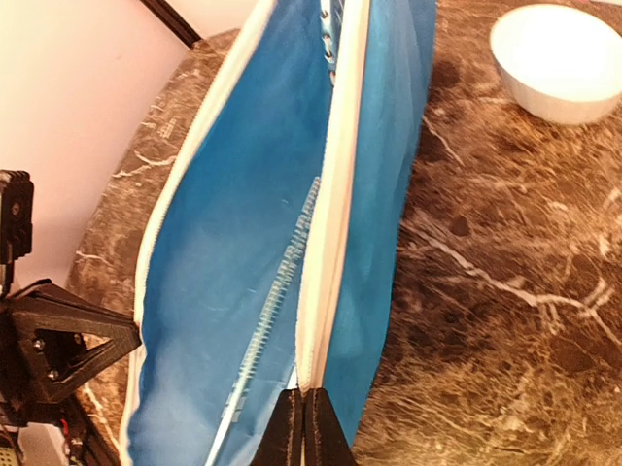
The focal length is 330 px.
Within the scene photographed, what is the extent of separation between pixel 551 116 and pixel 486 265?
124 millimetres

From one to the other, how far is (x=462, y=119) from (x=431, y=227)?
10.8cm

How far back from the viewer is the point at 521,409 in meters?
0.162

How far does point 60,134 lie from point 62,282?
293mm

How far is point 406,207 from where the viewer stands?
25.8 cm

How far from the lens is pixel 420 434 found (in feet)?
0.615

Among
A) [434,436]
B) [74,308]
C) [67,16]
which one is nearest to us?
[74,308]

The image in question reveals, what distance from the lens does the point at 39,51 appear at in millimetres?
417

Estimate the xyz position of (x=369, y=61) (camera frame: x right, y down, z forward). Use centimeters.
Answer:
(2.2, -5.5, 9.6)

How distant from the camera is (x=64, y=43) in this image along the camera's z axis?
45.1 cm

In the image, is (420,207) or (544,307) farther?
(420,207)

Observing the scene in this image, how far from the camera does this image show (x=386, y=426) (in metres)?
0.201

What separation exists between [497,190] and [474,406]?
0.518ft

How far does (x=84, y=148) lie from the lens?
0.545 m

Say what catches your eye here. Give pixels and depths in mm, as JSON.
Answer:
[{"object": "bowl", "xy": [560, 60], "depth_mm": 200}]

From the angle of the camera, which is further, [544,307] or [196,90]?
[196,90]

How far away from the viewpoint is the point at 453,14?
0.314 meters

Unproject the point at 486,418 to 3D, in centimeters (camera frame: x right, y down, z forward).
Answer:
(12.0, 12.1, 17.1)
